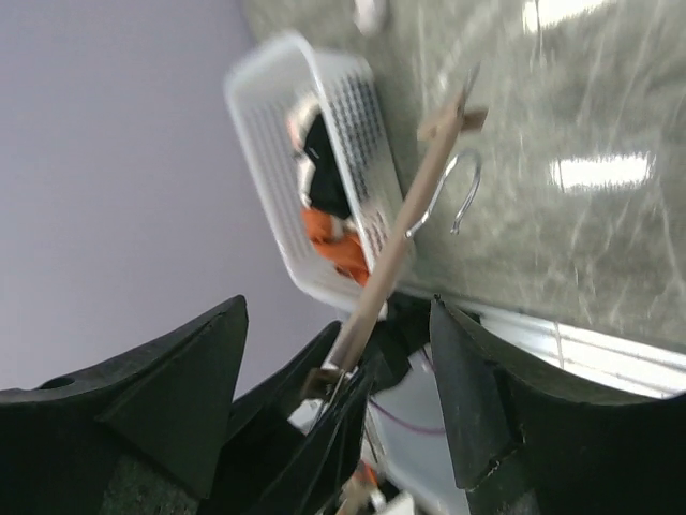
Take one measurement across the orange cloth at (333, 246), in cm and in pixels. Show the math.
Real size ≈ 4.5 cm
Opposite edges: (324, 257), (347, 232)
Apparent size = √((347 - 324)² + (257 - 232)²) = 34 px
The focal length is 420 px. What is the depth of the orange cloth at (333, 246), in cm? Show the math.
Depth = focal length × real size / apparent size = 420 × 4.5 / 34 = 55.6 cm
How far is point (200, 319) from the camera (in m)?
0.121
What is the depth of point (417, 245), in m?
0.589
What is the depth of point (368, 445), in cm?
108.7
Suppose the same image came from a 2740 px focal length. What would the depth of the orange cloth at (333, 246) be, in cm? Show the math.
Depth = focal length × real size / apparent size = 2740 × 4.5 / 34 = 362.6 cm
